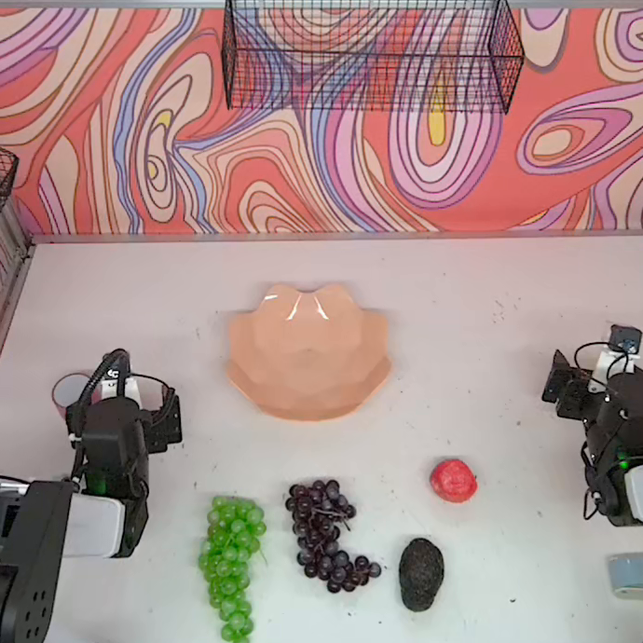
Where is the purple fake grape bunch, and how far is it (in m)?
(319, 512), 0.862 m
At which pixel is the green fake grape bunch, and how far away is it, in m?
(235, 524), 0.848 m
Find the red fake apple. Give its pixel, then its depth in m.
(454, 481), 0.892 m
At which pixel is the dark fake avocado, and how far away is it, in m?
(421, 564), 0.816 m
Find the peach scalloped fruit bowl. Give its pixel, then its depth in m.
(296, 351), 1.076 m
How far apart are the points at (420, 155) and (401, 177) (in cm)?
5.4
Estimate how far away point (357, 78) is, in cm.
105.5
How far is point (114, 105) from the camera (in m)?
1.074
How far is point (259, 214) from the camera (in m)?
1.239
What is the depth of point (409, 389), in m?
1.030
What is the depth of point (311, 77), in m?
1.045
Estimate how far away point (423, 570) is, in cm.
81.2
